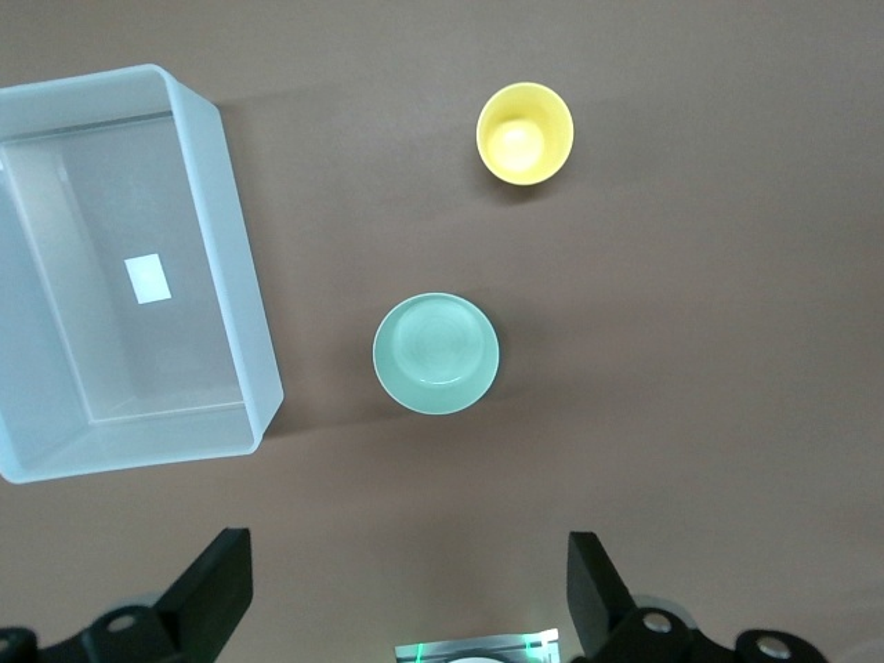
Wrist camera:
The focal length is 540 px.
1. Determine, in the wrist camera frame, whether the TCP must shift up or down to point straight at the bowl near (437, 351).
up
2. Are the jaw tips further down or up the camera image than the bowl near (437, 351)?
down
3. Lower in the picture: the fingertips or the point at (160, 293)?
the fingertips
